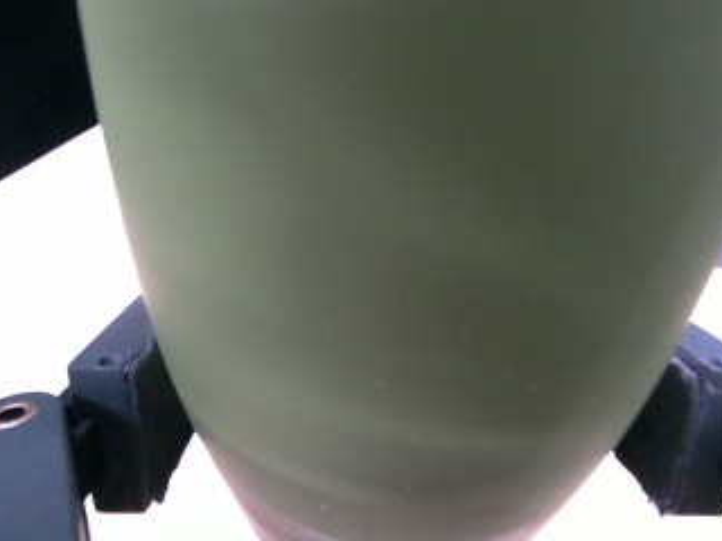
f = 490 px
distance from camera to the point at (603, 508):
10.3 inches
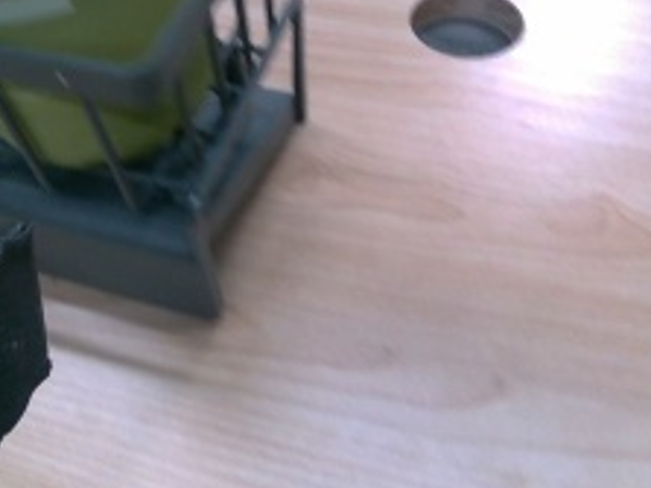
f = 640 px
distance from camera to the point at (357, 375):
7.6 inches
